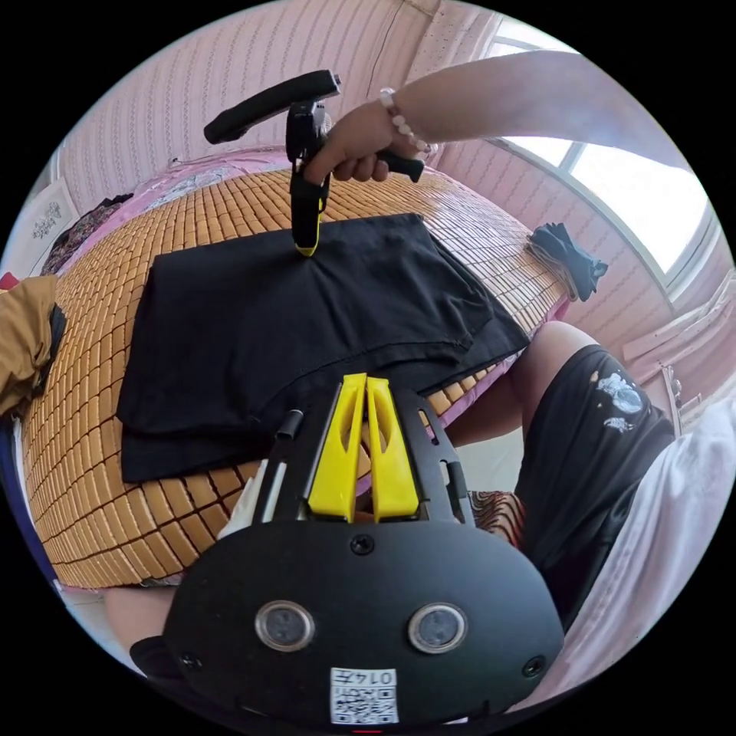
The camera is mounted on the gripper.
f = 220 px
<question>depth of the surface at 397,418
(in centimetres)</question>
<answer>The surface at 397,418 sits about 9.4 cm away.</answer>
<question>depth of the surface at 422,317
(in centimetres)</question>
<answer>The surface at 422,317 sits about 22.5 cm away.</answer>
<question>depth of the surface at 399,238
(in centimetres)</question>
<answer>The surface at 399,238 sits about 28.1 cm away.</answer>
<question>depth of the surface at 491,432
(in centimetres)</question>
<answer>The surface at 491,432 sits about 42.5 cm away.</answer>
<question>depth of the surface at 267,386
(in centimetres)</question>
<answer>The surface at 267,386 sits about 15.7 cm away.</answer>
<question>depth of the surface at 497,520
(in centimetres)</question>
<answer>The surface at 497,520 sits about 17.0 cm away.</answer>
